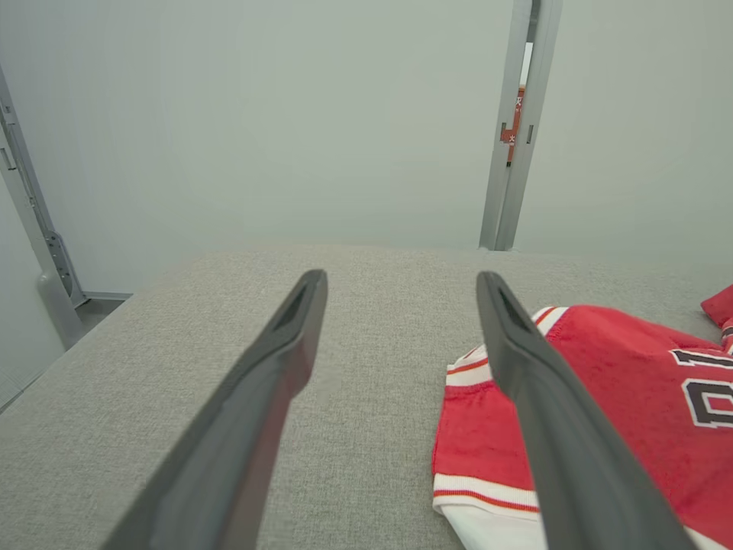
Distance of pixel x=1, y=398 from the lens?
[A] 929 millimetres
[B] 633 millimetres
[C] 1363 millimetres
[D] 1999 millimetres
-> [B] 633 millimetres
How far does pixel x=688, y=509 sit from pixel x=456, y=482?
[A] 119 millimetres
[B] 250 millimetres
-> [A] 119 millimetres
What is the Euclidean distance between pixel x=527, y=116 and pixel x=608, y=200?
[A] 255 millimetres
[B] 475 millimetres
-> [A] 255 millimetres
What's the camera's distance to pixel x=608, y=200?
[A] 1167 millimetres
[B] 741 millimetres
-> [B] 741 millimetres
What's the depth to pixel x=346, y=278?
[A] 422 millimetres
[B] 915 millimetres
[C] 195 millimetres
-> [A] 422 millimetres
